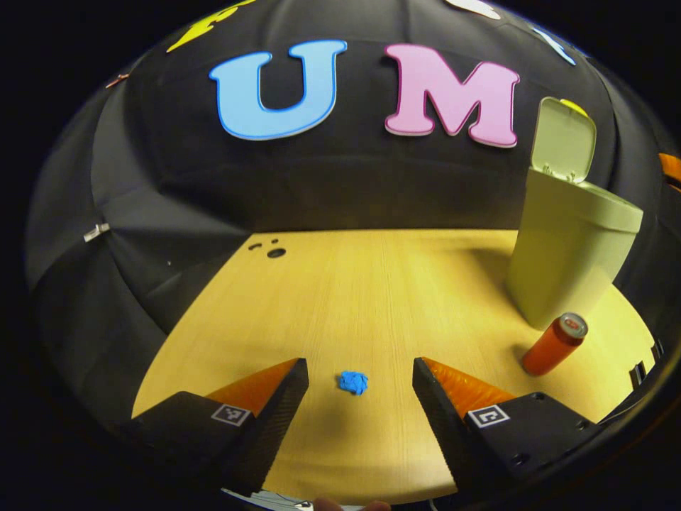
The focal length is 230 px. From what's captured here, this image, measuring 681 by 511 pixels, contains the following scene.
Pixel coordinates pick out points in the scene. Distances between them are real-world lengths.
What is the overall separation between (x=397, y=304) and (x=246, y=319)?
28.1cm

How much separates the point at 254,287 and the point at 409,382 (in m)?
0.371

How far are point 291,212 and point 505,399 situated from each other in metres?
0.623

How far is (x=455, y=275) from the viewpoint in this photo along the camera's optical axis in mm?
446

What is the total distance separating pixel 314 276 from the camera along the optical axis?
48.8cm

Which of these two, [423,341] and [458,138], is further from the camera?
[458,138]

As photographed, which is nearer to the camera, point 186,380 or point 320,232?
point 186,380

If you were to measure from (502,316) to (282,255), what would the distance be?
0.527 m

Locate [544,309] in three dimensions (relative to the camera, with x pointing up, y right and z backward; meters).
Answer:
(-0.102, 0.341, -0.257)

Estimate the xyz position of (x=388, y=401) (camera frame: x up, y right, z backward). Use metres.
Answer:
(-0.211, 0.057, -0.229)

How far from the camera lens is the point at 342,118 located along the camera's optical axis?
0.410 meters

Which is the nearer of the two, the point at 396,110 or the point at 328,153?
the point at 396,110

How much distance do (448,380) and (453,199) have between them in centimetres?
56.2

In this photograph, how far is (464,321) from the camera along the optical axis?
0.331 metres

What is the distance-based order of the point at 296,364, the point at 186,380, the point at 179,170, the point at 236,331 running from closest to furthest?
the point at 296,364 → the point at 186,380 → the point at 236,331 → the point at 179,170

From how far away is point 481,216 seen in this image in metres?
0.565

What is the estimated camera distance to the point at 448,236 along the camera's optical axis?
0.598 meters

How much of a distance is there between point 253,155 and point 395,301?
0.492m

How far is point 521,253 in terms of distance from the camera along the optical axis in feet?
1.107

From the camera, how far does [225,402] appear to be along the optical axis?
79mm

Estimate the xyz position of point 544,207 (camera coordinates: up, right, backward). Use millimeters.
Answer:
(92, 326, -248)

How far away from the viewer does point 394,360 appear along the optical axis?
0.286 meters

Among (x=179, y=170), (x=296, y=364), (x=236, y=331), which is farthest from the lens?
(x=179, y=170)
